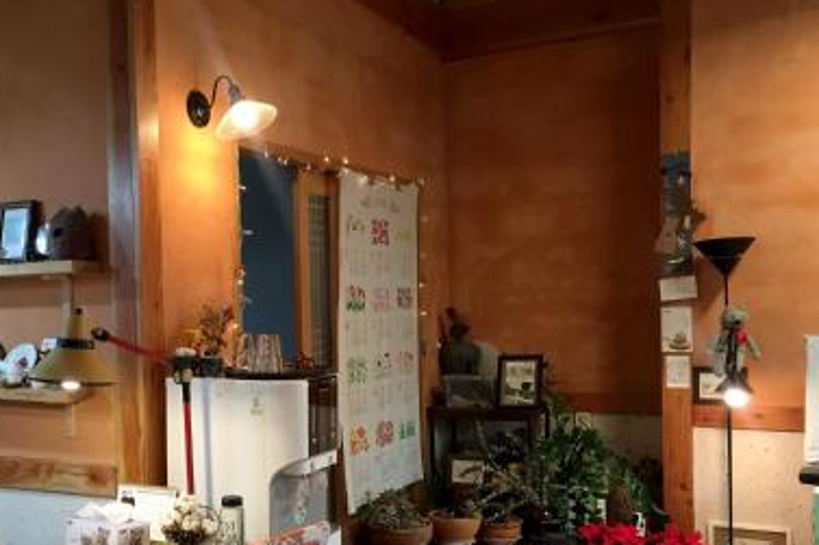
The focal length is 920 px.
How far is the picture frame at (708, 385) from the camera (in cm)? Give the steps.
Edges: (707, 366), (707, 403)
True span ~ 16.9 cm
Span in the image = 403 - 366 = 37 px
Depth = focal length * true span / span in the image = 920 * 16.9 / 37 = 420.2 cm
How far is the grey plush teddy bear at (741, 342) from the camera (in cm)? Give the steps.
Edges: (737, 308), (737, 369)
True span ~ 26.4 cm
Span in the image = 369 - 308 = 61 px
Depth = focal length * true span / span in the image = 920 * 26.4 / 61 = 398.2 cm
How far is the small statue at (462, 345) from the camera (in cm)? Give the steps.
Edges: (452, 307), (452, 375)
True span ~ 37.0 cm
Span in the image = 375 - 307 = 68 px
Depth = focal length * true span / span in the image = 920 * 37.0 / 68 = 500.6 cm
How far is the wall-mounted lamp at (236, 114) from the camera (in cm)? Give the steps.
Edges: (185, 110), (278, 110)
True span ~ 31.8 cm
Span in the image = 278 - 185 = 93 px
Depth = focal length * true span / span in the image = 920 * 31.8 / 93 = 314.6 cm
